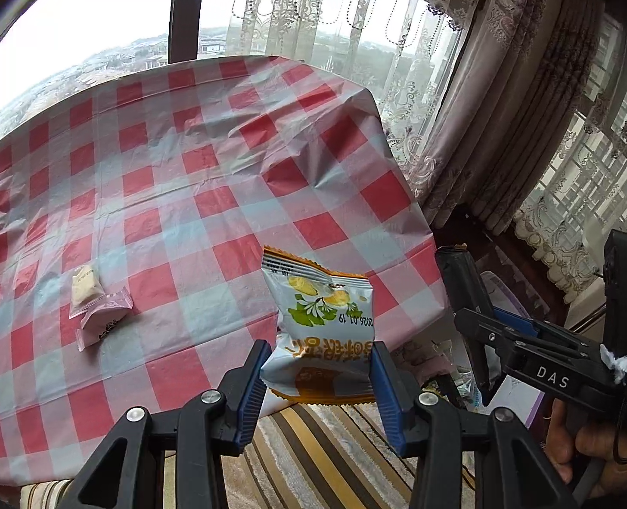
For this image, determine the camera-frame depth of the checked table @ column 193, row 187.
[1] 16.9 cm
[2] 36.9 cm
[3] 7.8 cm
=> 2
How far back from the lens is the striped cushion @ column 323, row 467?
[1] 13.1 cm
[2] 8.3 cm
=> 1
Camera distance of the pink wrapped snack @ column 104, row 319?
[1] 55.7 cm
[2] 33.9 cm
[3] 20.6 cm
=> 3
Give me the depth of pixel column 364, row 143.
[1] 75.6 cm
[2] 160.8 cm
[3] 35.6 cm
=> 3
